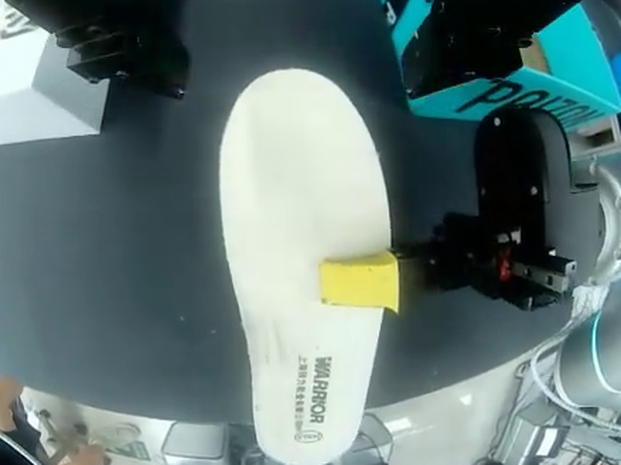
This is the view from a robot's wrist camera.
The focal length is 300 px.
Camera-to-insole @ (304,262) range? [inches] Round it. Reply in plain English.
The depth is 6 inches.
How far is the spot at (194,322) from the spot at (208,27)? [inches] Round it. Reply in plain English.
Approximately 14 inches.
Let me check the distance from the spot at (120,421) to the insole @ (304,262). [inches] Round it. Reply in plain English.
About 58 inches apart.
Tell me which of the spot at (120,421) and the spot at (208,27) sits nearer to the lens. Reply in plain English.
The nearer one is the spot at (208,27).
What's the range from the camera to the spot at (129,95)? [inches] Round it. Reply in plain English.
About 11 inches.
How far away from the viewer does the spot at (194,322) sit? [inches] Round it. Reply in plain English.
The depth is 12 inches.
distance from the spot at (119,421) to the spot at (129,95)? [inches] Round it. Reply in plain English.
Roughly 56 inches in a straight line.
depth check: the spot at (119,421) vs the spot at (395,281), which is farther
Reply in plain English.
I think the spot at (119,421).
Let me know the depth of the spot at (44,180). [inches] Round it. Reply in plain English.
That's 10 inches.
